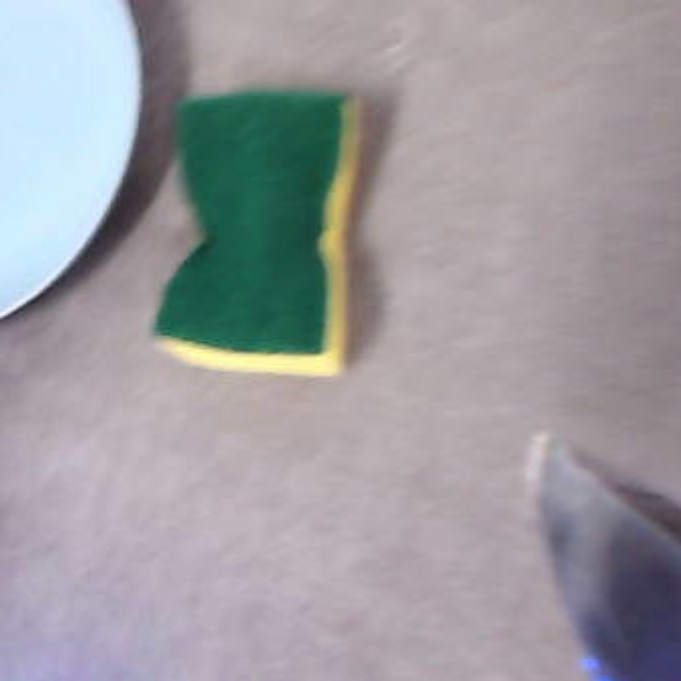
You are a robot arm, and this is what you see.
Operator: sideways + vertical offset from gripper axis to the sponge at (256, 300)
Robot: You'd move 0.3 inches right and 1.9 inches down.
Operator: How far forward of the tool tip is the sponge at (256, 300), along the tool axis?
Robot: Roughly 7.1 inches ahead of the tips.
